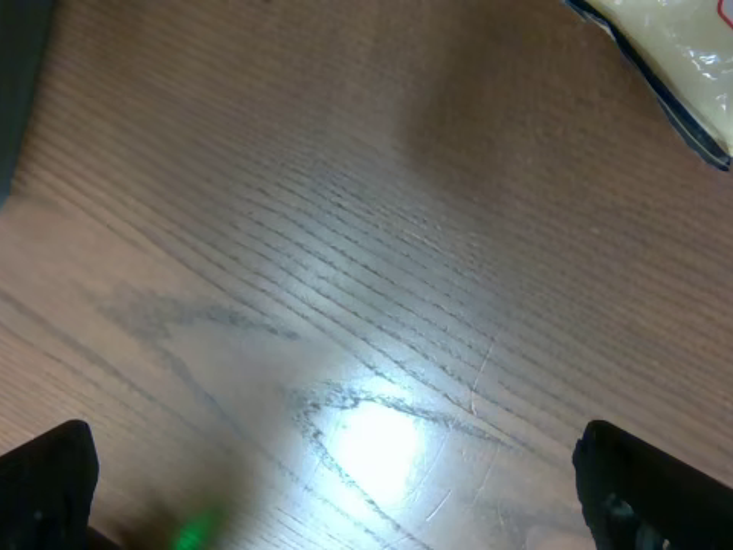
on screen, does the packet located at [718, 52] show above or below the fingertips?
above
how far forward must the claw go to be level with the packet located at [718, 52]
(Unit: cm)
7
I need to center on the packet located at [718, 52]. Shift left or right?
right
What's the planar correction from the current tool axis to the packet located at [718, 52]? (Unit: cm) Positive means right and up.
(10, 7)
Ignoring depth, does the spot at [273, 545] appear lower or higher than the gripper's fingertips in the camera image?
lower
